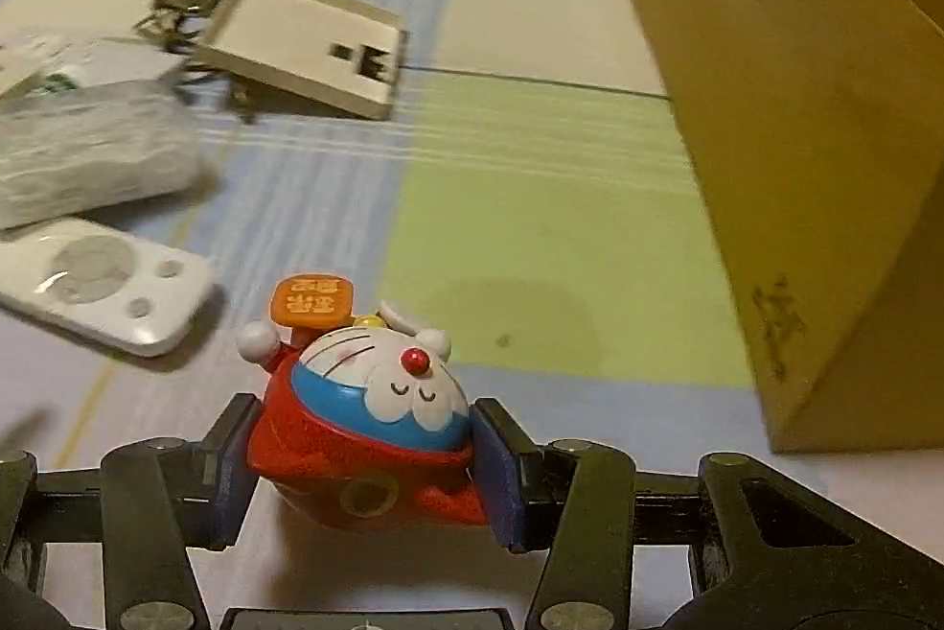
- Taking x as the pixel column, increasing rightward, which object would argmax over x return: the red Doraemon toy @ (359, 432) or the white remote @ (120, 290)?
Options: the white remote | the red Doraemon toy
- the red Doraemon toy
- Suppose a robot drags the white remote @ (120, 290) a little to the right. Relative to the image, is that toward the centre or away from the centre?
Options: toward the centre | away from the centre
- toward the centre
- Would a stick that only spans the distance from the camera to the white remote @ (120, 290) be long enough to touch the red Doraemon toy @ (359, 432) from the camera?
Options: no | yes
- yes
